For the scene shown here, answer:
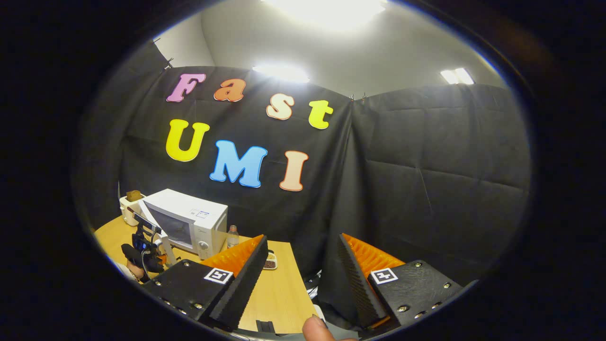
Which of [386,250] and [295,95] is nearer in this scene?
[386,250]

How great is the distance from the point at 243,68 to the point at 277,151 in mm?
844

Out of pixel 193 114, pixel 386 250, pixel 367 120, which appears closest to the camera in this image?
pixel 386 250

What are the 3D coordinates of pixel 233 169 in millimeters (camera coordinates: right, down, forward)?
(-436, -29, 867)

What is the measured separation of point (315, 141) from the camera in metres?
1.04

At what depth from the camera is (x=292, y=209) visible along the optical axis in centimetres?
98.6

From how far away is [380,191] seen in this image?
713mm

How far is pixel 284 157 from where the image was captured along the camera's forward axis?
96.9 cm

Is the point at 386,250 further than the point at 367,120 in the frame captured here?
No

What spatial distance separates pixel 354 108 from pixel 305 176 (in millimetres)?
783

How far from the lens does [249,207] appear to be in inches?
35.60

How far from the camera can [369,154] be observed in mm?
859

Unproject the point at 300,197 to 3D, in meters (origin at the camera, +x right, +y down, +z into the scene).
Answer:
(-0.021, 0.177, 1.002)

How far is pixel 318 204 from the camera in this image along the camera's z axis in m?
1.03

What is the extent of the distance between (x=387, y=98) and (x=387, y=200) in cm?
81.7

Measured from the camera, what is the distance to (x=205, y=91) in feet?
2.49

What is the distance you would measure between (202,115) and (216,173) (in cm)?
46.6

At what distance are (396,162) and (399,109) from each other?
16.48 inches

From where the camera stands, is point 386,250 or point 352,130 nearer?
point 386,250

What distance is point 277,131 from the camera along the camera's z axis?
0.95 metres

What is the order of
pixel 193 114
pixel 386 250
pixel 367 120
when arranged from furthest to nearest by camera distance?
pixel 367 120 → pixel 193 114 → pixel 386 250

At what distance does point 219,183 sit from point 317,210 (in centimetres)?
68.7

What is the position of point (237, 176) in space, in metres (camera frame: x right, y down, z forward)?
(-0.407, 0.021, 0.877)
